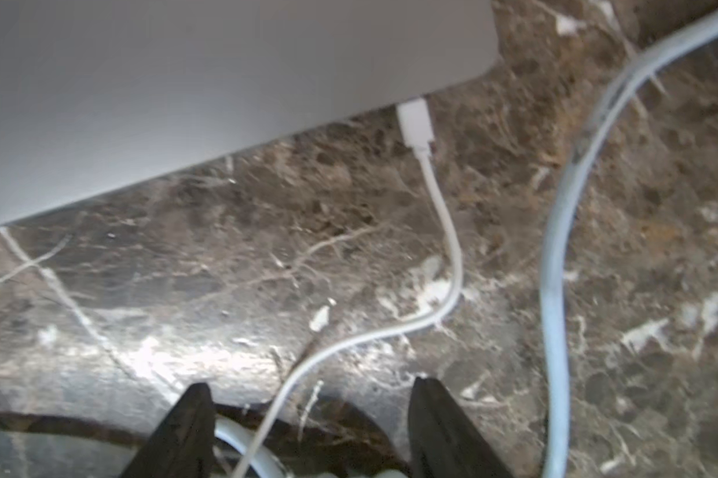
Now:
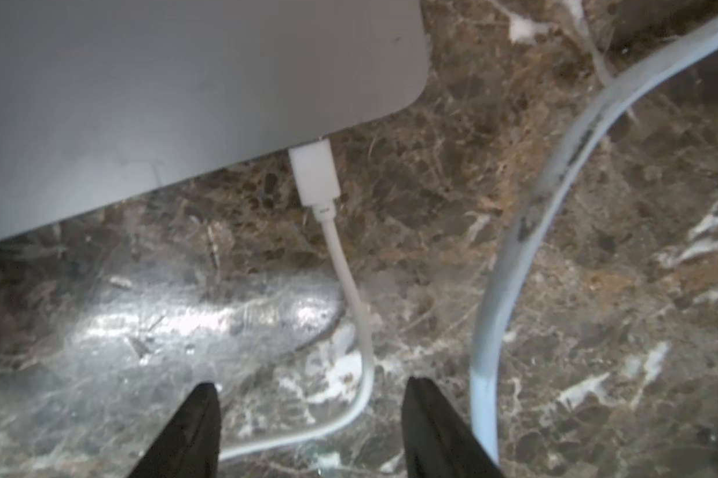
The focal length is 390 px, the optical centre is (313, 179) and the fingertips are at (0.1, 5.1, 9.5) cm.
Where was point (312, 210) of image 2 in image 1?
[412, 151]
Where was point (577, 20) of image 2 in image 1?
[609, 18]
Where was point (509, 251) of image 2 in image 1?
[566, 174]
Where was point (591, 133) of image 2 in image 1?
[624, 88]
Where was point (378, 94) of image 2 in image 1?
[461, 60]
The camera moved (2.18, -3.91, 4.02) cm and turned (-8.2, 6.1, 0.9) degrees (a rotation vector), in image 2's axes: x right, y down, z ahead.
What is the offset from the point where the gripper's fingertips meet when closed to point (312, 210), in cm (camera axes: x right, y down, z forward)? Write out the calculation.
Same point in image 1: (412, 151)
Lens distortion: small
Corrected for the turn = (412, 151) rotated by (8.2, -6.1, -0.9) degrees = (369, 94)
Shift in y = 94 - 210 = -116 px
Pixels from centre = 94 - 179 = -85 px
Depth = (focal length * move down - pixels from centre * move ahead) / shift = (390 * (-3.91) - (-85) * 4.02) / (-116) = (-1524.9 - (-341.7)) / (-116) = -1183.2 / (-116) = 10.2 cm
Right of the camera = (x - centre x) * depth / focal length = (312 - 313) * 10.2 / 390 = 0.0 cm
Down from the camera = (y - centre y) * depth / focal length = (210 - 179) * 10.2 / 390 = 0.8 cm
From the fingertips = (right, down, depth) - fingertips = (0.0, 0.8, 10.2) - (0.1, 5.1, 9.5) = (-0.1, -4.3, 0.7) cm
Between the fingers? no
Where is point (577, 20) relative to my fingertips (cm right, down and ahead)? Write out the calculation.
Same point in image 1: (609, 18)
Lens distortion: small
Corrected for the turn = (609, 18) rotated by (8.2, -6.1, -0.9) degrees = (563, -41)
Shift in y = -41 - 20 = -61 px
Pixels from centre = -41 - 179 = -220 px
Depth = (focal length * move down - pixels from centre * move ahead) / shift = (390 * (-3.91) - (-220) * 4.02) / (-61) = (-1524.9 - (-884.4)) / (-61) = -640.5 / (-61) = 10.5 cm
Right of the camera: about 7.2 cm
Down from the camera: about -4.0 cm
From the fingertips = (right, down, depth) - fingertips = (7.2, -4.0, 10.5) - (0.1, 5.1, 9.5) = (7.1, -9.1, 1.0) cm
Between the fingers? no
